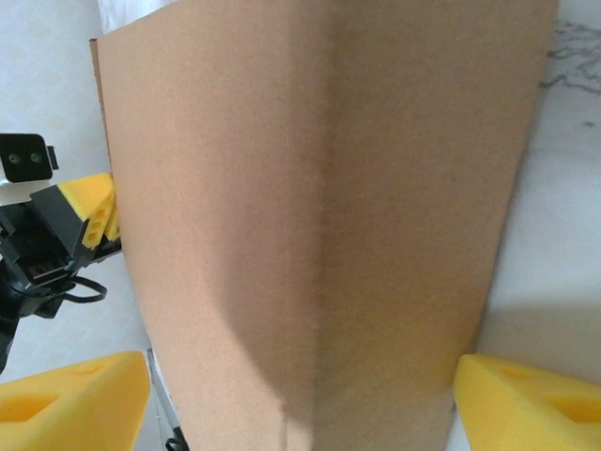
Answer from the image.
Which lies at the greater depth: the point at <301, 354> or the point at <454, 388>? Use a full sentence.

As for the point at <301, 354> and the point at <454, 388>, the farther away is the point at <454, 388>.

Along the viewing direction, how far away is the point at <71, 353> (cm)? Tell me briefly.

The depth of the point at <71, 353> is 65.4cm.

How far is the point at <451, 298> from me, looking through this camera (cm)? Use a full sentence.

The point at <451, 298> has a depth from the camera of 8.1cm.

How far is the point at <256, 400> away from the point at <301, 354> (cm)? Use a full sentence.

From the point at <256, 400> to the point at <301, 354> it is 3.1cm.

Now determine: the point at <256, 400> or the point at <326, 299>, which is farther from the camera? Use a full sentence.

In this photo, of the point at <256, 400> and the point at <326, 299>, the more distant one is the point at <256, 400>.

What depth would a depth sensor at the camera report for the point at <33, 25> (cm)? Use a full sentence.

The point at <33, 25> has a depth from the camera of 53.8cm.

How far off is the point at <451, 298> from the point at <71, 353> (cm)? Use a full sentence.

The vector from the point at <71, 353> to the point at <451, 298> has a length of 75.3cm.

